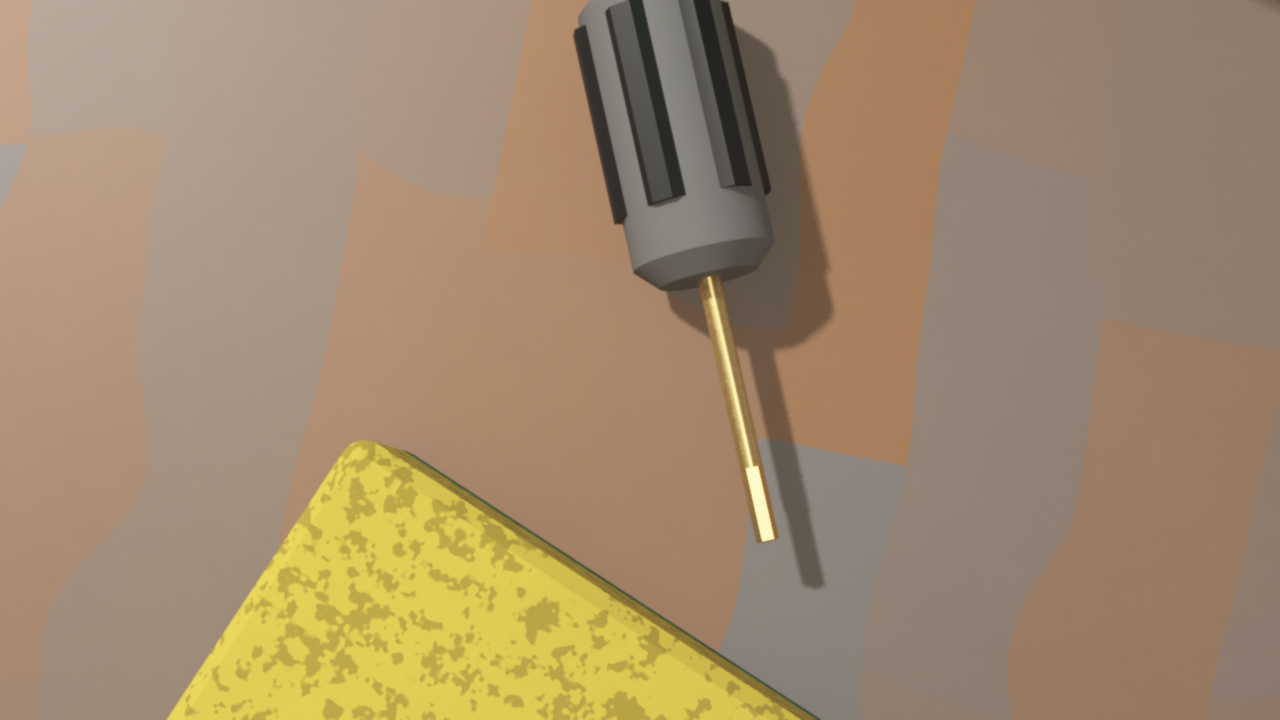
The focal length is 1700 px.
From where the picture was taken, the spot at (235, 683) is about 8 inches away.
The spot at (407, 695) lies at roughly 8 inches from the camera.
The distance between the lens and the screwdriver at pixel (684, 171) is 9 inches.
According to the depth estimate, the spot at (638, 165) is 9 inches from the camera.
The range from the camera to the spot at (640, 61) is 9 inches.
